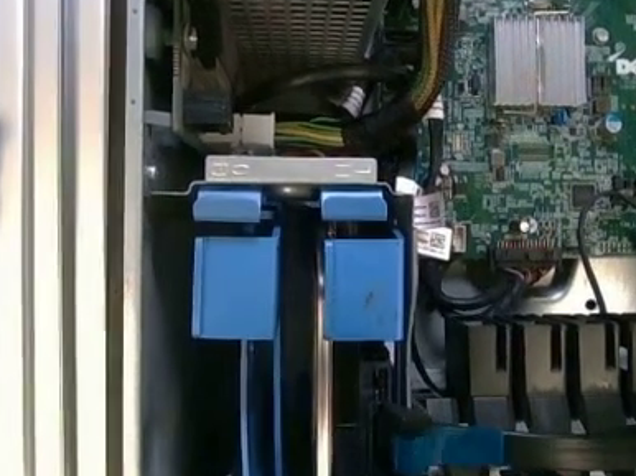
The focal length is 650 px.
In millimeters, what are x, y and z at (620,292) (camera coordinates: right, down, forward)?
(152, 27, 321)

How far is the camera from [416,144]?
25.5cm

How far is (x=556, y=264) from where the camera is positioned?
304 millimetres

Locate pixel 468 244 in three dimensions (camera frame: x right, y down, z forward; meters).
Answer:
(0.071, 0.003, 0.304)

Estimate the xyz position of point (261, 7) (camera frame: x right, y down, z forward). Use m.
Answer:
(-0.017, -0.071, 0.197)

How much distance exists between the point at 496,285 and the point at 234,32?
0.539ft

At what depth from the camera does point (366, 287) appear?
166mm

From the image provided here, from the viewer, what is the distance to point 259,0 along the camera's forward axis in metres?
0.190

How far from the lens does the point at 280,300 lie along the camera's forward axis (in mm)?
171

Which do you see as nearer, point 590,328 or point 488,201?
point 590,328

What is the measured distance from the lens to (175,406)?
192 millimetres

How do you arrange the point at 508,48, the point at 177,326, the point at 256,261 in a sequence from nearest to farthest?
the point at 256,261, the point at 177,326, the point at 508,48

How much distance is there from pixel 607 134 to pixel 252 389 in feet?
0.702

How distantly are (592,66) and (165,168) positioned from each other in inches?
8.89

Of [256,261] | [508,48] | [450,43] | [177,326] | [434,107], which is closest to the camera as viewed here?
[256,261]

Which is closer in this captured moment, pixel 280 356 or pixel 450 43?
pixel 280 356

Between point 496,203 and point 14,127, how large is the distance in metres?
0.237

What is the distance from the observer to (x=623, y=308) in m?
0.322

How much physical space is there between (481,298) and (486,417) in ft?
0.235

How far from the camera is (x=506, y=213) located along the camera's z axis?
30.4cm

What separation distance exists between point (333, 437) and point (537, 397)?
0.097 m

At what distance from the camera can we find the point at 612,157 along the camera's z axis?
1.001 feet

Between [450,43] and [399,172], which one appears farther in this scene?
[399,172]
